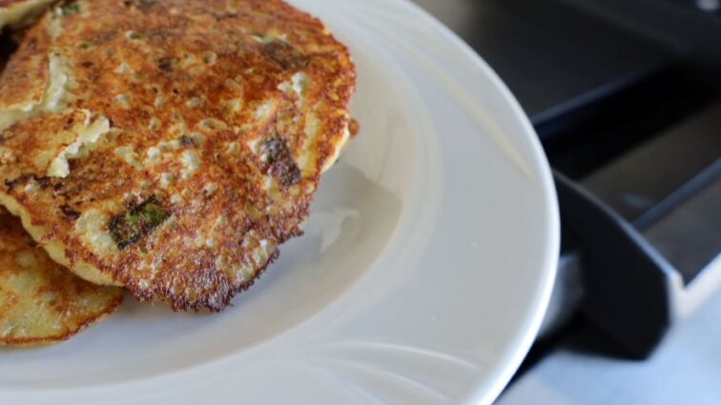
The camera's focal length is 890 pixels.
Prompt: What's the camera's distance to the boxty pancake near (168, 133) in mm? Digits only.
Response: 219

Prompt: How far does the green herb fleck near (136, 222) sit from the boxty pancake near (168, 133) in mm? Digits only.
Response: 26

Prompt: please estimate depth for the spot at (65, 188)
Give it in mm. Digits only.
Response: 208

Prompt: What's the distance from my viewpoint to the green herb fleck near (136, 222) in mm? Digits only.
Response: 205

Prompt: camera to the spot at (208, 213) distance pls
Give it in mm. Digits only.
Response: 211

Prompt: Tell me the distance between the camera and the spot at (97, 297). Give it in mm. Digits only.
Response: 201

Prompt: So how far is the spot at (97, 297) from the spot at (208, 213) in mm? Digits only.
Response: 32

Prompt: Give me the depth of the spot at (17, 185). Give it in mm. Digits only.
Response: 206

